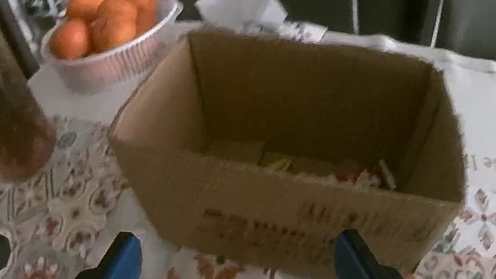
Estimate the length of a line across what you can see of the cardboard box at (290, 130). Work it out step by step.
Real span ~ 19.5 cm
Edge pixels: (276, 267), (300, 43)
Span in pixels = sqrt((300 - 276)**2 + (267 - 43)**2) = 225 px
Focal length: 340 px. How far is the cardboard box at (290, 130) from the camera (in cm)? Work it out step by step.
Depth = focal length * real span / span in pixels = 340 * 19.5 / 225 = 29.5 cm
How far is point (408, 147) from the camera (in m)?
0.302
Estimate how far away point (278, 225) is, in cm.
22.1
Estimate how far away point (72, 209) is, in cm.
37.0
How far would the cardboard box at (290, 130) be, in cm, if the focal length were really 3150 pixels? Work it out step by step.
Depth = focal length * real span / span in pixels = 3150 * 19.5 / 225 = 273.0 cm
